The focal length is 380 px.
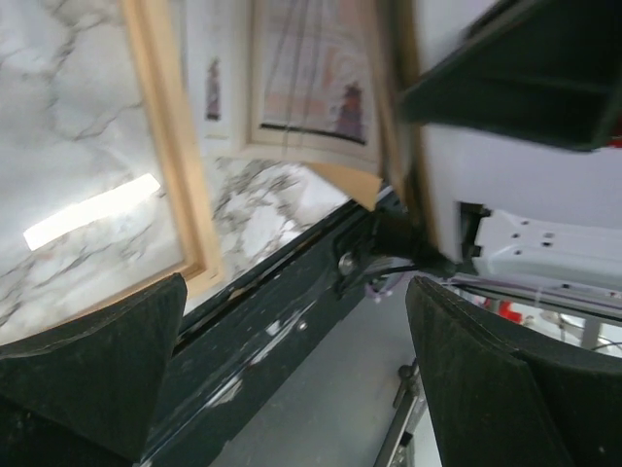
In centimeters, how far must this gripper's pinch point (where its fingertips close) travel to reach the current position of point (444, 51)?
11.6

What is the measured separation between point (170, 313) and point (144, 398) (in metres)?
0.030

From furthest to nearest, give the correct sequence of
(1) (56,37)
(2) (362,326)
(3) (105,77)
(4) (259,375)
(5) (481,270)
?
(2) (362,326) > (5) (481,270) > (4) (259,375) > (3) (105,77) > (1) (56,37)

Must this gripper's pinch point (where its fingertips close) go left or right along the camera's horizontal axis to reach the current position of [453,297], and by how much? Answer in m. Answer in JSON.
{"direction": "right", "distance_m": 0.049}

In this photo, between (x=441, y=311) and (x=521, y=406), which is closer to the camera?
(x=521, y=406)

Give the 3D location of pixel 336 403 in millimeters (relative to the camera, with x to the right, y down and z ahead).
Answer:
(32, 229, 527)

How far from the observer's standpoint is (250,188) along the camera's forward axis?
0.336 metres

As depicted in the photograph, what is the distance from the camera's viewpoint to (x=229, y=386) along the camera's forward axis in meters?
0.351

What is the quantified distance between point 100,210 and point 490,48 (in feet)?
0.749

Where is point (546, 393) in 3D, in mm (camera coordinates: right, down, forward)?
(40, 26, 64)

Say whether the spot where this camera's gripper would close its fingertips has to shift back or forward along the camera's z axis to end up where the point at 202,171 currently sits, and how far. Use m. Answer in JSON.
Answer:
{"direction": "forward", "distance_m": 0.122}

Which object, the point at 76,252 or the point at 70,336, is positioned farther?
the point at 76,252

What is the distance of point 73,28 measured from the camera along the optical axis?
20.9 cm

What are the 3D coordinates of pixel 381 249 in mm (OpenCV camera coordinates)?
(90, 15, 506)

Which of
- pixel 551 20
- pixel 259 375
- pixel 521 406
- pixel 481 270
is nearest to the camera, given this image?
pixel 521 406

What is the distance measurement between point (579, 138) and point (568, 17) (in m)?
0.043

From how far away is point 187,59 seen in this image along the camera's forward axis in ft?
0.876

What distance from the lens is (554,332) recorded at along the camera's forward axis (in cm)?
126.2

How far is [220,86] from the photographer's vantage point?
11.45 inches

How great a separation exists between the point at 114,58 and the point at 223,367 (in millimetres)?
256

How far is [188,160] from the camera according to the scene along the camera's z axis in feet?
0.858

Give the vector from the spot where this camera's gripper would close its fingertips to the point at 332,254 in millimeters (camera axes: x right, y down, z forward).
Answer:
(30, 1, 311)

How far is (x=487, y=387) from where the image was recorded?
0.277ft

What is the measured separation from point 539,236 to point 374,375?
1.137 ft

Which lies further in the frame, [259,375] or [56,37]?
[259,375]

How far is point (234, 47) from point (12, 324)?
23.8 cm

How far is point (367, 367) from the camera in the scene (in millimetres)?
591
